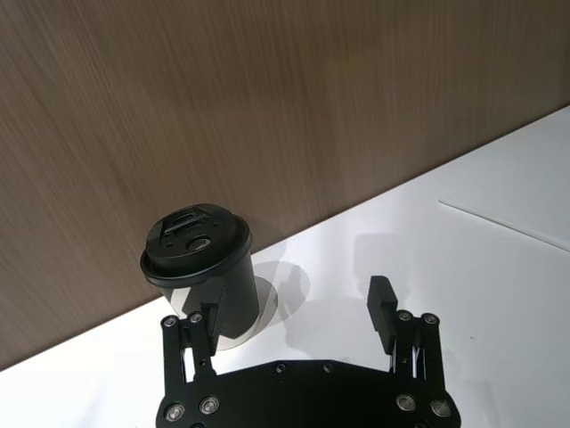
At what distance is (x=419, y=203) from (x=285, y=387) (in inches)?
14.50

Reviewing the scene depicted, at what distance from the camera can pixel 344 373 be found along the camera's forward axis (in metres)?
0.120

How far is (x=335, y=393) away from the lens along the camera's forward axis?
0.113 meters

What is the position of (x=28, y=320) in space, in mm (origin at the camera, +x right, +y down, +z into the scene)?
(-244, 100, 331)

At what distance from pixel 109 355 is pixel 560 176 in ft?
1.795

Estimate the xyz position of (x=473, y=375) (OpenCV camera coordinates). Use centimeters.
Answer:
(13.0, 11.0, 23.8)

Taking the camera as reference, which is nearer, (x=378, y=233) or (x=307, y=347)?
(x=307, y=347)

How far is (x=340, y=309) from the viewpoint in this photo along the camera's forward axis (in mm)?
312

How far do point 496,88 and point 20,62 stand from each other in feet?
1.869

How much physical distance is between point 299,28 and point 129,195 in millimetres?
232

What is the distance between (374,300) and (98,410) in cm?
24.4

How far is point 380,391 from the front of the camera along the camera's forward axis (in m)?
0.113

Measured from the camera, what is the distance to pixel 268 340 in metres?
0.299

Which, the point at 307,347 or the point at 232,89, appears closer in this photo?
the point at 307,347

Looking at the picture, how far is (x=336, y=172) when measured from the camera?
1.420 feet

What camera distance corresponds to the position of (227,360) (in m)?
0.289

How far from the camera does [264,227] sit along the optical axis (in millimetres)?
413

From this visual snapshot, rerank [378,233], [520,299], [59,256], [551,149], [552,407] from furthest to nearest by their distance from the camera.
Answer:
[551,149] → [378,233] → [59,256] → [520,299] → [552,407]

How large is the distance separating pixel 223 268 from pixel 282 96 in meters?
0.201

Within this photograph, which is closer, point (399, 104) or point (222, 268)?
point (222, 268)

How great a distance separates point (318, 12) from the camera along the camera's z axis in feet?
1.136

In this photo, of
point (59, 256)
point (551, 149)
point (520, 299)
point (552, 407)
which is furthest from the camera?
point (551, 149)

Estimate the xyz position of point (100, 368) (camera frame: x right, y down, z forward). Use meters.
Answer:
(-0.165, 0.137, 0.311)
